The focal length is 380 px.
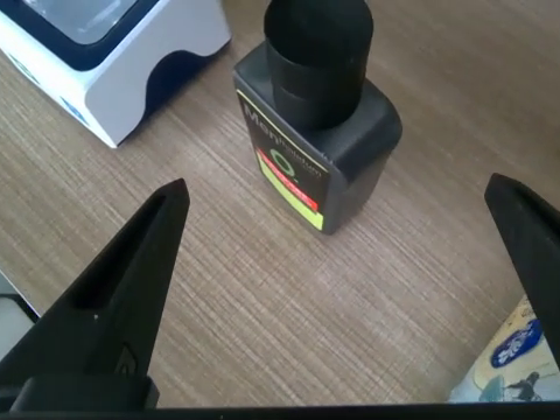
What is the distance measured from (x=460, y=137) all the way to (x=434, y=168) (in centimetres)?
2.9

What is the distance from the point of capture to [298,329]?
0.213 meters

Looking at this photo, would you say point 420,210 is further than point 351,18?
Yes

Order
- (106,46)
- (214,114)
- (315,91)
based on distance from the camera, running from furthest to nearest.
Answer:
(214,114) > (106,46) > (315,91)

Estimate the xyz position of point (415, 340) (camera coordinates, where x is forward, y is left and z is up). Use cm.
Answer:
(20.6, -7.5, -7.2)

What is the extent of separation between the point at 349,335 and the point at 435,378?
51 mm

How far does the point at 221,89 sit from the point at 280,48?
15.7 centimetres

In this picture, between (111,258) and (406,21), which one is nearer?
(111,258)

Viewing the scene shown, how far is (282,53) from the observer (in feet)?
0.358

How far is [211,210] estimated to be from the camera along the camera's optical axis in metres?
0.234

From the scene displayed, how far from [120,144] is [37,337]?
190 mm

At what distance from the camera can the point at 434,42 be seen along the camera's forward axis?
0.259m

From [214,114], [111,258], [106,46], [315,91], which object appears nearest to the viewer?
[111,258]

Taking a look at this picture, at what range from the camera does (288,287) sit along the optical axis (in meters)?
0.219

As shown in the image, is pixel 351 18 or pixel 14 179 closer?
pixel 351 18

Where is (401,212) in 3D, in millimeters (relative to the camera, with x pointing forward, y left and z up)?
(227, -74, -2)

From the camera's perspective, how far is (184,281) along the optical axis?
0.734 ft

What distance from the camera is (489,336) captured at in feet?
0.668

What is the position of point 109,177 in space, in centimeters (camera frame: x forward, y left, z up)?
(24.2, 10.4, 2.0)

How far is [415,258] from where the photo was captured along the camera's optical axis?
0.219 m

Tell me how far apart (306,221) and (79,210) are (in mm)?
136

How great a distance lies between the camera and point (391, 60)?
0.258m

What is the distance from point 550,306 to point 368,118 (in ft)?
0.264
